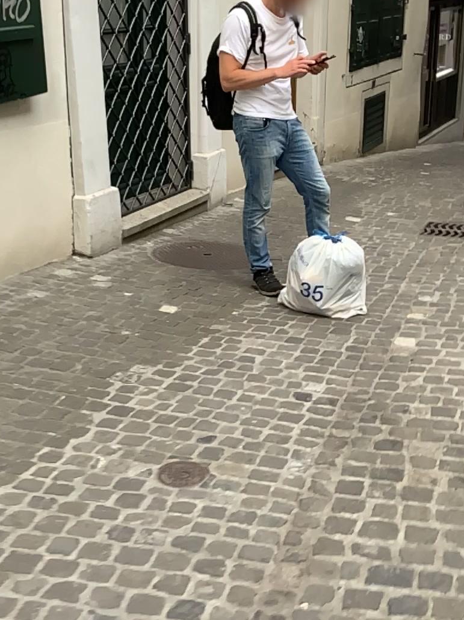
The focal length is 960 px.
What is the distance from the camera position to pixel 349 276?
483 cm

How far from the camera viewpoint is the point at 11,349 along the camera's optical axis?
4245mm

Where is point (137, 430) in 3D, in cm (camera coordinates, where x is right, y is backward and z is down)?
(-34, -350, 43)

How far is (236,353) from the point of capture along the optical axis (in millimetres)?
4268

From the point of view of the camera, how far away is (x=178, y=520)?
2902 mm

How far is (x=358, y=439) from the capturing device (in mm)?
3443

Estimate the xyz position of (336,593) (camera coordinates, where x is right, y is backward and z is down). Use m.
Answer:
(0.28, -2.55, 0.75)

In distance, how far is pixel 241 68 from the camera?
480 cm

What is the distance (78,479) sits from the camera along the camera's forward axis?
3131mm

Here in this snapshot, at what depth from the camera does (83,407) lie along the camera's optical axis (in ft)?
12.1

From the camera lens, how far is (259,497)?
3040 mm

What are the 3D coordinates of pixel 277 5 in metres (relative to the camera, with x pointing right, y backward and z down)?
(0.23, -4.87, -1.54)
